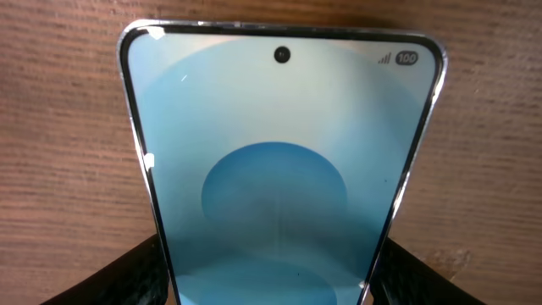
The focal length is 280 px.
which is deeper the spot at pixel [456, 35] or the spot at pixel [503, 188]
spot at pixel [503, 188]

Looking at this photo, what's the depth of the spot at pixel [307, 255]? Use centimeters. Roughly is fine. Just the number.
9

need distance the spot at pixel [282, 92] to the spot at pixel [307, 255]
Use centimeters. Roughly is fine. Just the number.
5

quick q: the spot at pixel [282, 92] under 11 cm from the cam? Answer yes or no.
yes

